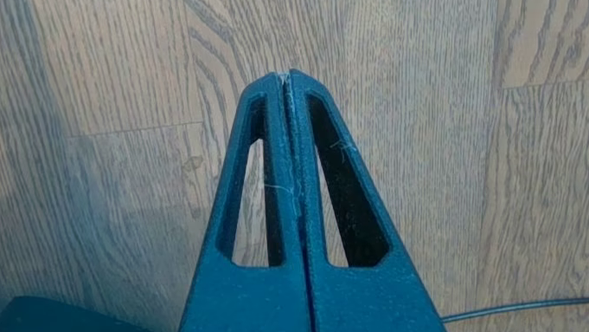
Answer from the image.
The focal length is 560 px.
Question: the depth at pixel (x=280, y=33)? Answer in a sentence.
Answer: The camera is 451 millimeters from pixel (x=280, y=33).

Question: How far into the scene is pixel (x=143, y=186), counting from the camera? Answer in a sentence.
Answer: It's 512 millimeters away.

Question: What's the depth of pixel (x=472, y=211) in this frame? Answer in a sentence.
Answer: The camera is 547 millimeters from pixel (x=472, y=211).

Question: Give the depth of pixel (x=140, y=203) relative to the camera. Tell me briefly.
Answer: Depth: 521 millimeters.

